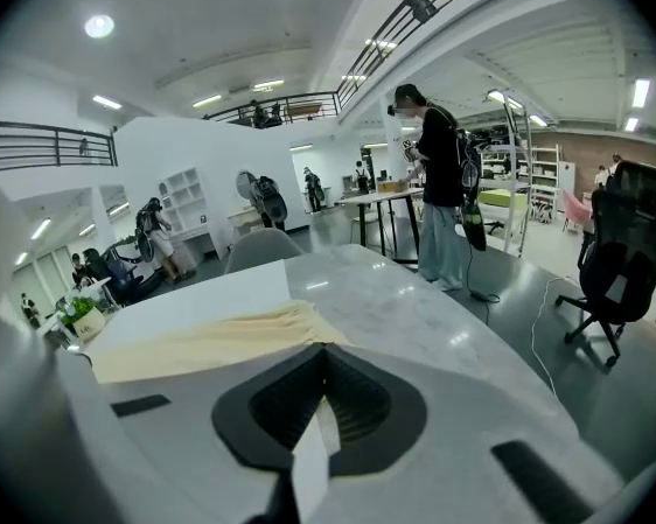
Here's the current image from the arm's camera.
Find the depth of the waist @ x=207, y=343.
10.0 inches
need distance the waist @ x=207, y=343 to the spot at x=195, y=228
142.3 inches
What's the depth of the spot at x=410, y=323 in this frame?
9.8 inches
Length of the straight line joining the spot at x=193, y=140 and the spot at x=208, y=333?
167.4 inches
